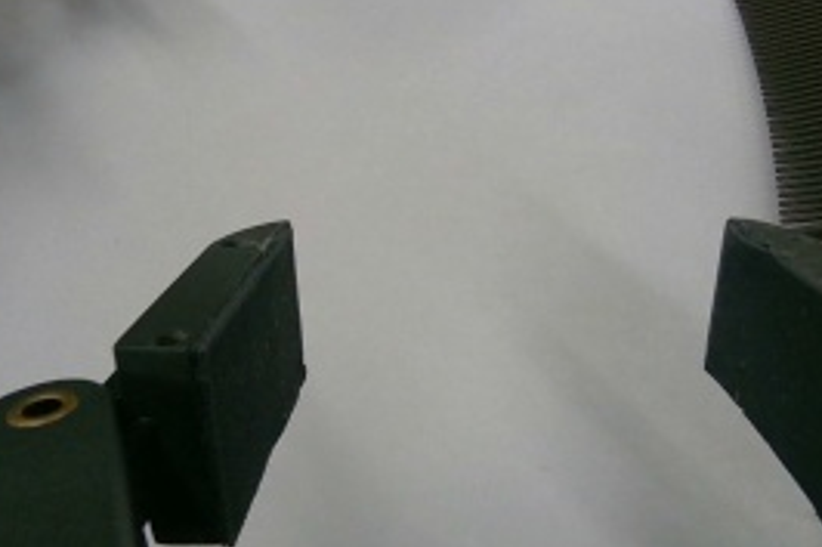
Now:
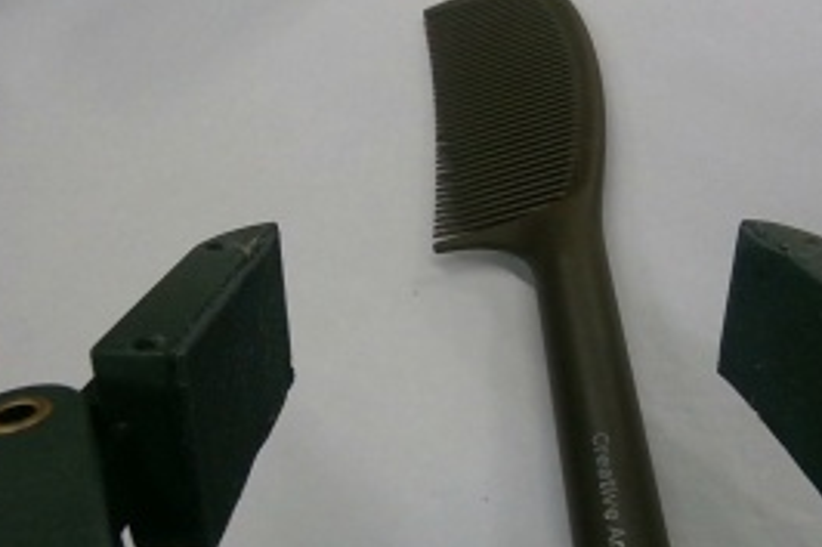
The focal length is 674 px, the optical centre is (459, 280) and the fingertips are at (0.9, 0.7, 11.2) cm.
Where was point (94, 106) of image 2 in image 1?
[338, 53]
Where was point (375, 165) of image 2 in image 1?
[688, 136]
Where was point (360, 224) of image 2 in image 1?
[676, 201]
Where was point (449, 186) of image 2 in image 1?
[795, 166]
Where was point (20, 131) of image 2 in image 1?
[259, 74]
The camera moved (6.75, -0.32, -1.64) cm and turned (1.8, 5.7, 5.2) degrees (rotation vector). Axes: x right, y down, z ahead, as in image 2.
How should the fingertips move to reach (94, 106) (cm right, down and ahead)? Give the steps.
Match in image 1: (338, 53)
Lens distortion: small
Corrected for the turn = (338, 53) rotated by (-1.8, -5.7, -5.2) degrees = (249, 86)
Parallax in x = 249 - 94 = 155 px
Pixels from centre = 249 - 459 = -210 px
Depth = (focal length × move right - pixels from centre × move ahead) / parallax = (674 × 6.75 - (-210) × (-1.64)) / 155 = (4549.5 - 344.4) / 155 = 4205.1 / 155 = 27.1 cm
Right of the camera ≈ -14.8 cm
Down from the camera ≈ -7.1 cm
From the fingertips = (right, down, depth) - fingertips = (-14.8, -7.1, 27.1) - (0.9, 0.7, 11.2) = (-15.7, -7.8, 15.9) cm
If I closed now, would that point be between the fingertips? no
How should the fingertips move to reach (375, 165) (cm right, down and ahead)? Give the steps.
Match in image 1: (688, 136)
Lens distortion: small
Corrected for the turn = (688, 136) rotated by (-1.8, -5.7, -5.2) degrees = (602, 145)
Parallax in x = 602 - 375 = 227 px
Pixels from centre = 602 - 459 = 143 px
Depth = (focal length × move right - pixels from centre × move ahead) / parallax = (674 × 6.75 - 143 × (-1.64)) / 227 = (4549.5 - (-234.52)) / 227 = 4784.02 / 227 = 21.1 cm
Right of the camera = (x - centre x) × depth / focal length = (375 - 459) × 21.1 / 674 = -2.6 cm
Down from the camera = (y - centre y) × depth / focal length = (165 - 280) × 21.1 / 674 = -3.6 cm
From the fingertips = (right, down, depth) - fingertips = (-2.6, -3.6, 21.1) - (0.9, 0.7, 11.2) = (-3.5, -4.3, 9.9) cm
If I closed now, would that point be between the fingertips? no
